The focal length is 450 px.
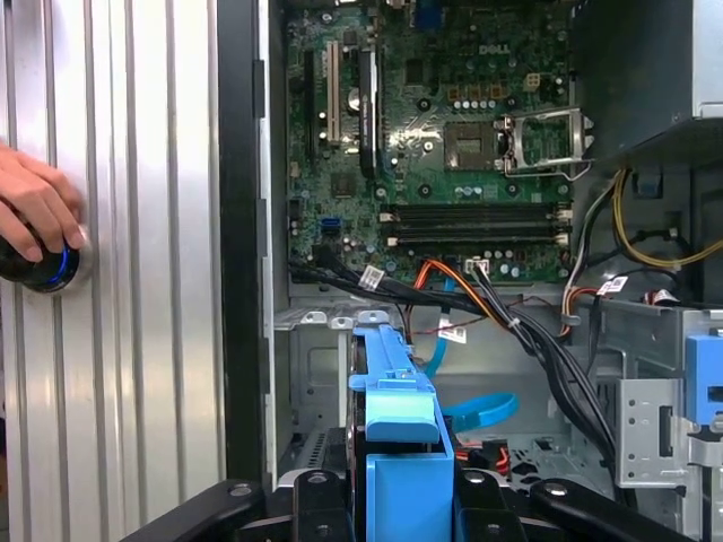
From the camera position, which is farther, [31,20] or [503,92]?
[31,20]

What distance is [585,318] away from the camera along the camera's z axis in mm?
348

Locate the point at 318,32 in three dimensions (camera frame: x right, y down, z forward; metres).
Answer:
(-0.036, -0.216, 0.393)

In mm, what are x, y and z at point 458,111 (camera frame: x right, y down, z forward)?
(86, -143, 387)

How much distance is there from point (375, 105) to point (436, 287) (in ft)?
0.509

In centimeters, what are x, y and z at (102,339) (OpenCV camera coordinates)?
(-24.8, 6.1, 42.9)

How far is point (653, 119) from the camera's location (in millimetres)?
277

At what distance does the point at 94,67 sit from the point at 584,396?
1.676ft

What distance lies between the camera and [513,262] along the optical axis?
0.385 meters

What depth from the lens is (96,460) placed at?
16.98 inches

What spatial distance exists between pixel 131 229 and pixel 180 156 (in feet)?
0.277

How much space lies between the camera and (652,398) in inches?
9.55

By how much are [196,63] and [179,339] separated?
10.30 inches

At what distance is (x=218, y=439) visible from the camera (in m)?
0.427

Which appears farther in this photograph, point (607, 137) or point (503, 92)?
point (503, 92)

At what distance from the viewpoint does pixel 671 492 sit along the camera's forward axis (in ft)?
0.830

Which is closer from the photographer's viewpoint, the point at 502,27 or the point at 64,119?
the point at 502,27

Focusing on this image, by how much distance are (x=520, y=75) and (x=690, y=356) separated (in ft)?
0.863

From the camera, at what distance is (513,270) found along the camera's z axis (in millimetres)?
380

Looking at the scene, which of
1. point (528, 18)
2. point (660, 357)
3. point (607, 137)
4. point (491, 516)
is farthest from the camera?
point (528, 18)

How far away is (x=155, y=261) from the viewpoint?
0.425 metres

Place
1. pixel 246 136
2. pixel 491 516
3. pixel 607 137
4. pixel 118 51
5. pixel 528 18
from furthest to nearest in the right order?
1. pixel 118 51
2. pixel 528 18
3. pixel 607 137
4. pixel 246 136
5. pixel 491 516

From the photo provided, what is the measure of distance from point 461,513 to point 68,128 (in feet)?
1.605
